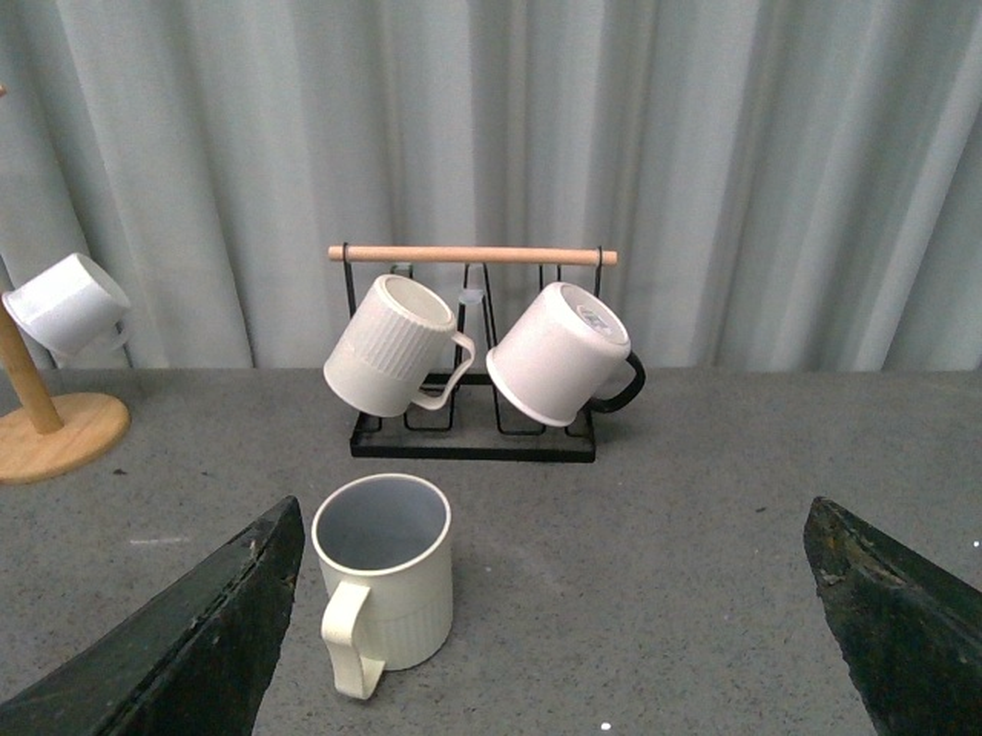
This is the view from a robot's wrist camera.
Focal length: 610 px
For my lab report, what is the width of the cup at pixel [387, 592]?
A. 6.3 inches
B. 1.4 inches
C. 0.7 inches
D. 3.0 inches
D
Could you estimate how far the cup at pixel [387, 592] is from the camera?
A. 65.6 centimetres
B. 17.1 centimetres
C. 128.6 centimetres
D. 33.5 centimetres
D
